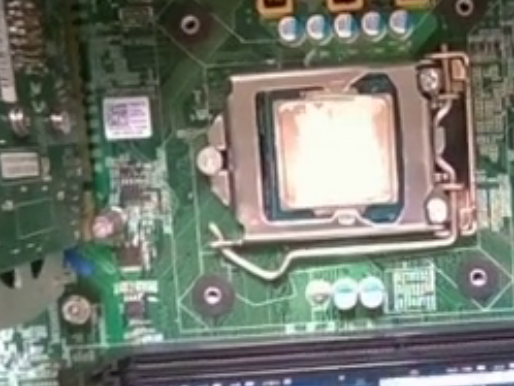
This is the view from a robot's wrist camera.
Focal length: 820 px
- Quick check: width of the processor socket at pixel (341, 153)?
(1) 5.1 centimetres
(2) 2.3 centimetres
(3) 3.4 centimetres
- (1) 5.1 centimetres
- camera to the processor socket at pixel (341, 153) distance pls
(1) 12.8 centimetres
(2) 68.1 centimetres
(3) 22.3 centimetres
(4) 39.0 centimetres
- (3) 22.3 centimetres
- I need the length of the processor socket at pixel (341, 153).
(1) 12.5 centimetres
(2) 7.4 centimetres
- (2) 7.4 centimetres
